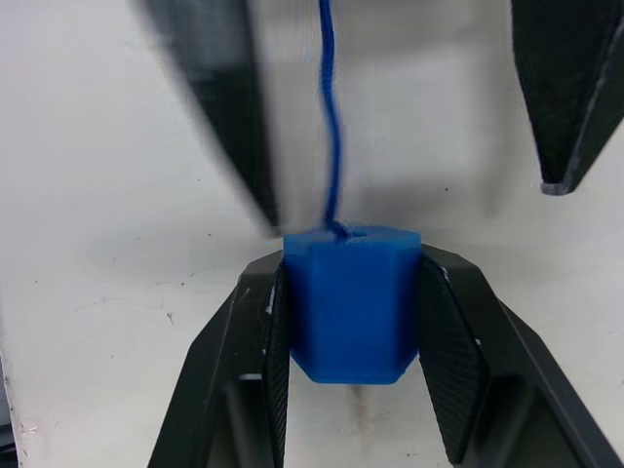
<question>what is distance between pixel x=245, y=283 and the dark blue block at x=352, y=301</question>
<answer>2.2 cm.</answer>
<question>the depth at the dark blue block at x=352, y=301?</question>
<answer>7.9 cm.</answer>
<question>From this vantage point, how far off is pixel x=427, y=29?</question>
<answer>9.8 cm.</answer>
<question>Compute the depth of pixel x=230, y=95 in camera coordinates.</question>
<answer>6.4 cm.</answer>
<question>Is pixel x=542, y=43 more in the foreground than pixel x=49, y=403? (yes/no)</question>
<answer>Yes.</answer>
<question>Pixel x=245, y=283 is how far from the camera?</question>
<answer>7.6 cm.</answer>
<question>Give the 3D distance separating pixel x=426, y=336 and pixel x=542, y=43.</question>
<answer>6.2 cm.</answer>
